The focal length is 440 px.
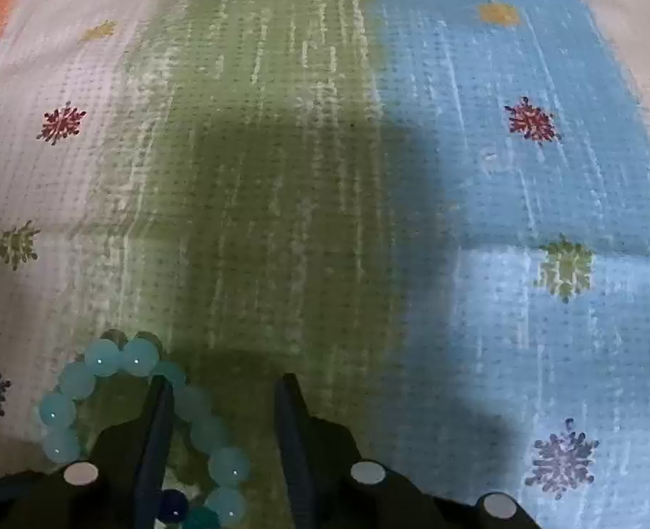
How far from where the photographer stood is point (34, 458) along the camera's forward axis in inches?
4.25

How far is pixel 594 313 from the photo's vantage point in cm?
12.1

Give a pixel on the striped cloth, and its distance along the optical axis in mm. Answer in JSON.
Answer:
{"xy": [299, 106], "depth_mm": 156}

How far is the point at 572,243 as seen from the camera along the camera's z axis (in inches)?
5.12

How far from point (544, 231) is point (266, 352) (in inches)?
3.79

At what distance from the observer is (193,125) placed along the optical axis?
0.153 m

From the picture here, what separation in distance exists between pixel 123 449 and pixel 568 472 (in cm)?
12.0

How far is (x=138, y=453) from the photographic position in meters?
0.078

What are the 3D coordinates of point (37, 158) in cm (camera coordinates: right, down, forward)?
(-11.7, -4.7, 15.2)

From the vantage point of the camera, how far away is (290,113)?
0.155 metres

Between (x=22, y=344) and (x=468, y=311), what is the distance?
14.4 centimetres

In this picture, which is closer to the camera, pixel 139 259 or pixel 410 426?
pixel 410 426

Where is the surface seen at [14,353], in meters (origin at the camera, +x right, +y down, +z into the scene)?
(-0.105, 0.030, 0.121)

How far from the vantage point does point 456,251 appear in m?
0.131

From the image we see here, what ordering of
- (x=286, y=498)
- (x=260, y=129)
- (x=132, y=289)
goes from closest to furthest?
(x=286, y=498) < (x=132, y=289) < (x=260, y=129)

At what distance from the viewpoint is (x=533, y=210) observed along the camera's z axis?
13.5cm

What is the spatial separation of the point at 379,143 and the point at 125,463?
0.123m

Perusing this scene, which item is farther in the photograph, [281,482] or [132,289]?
[132,289]
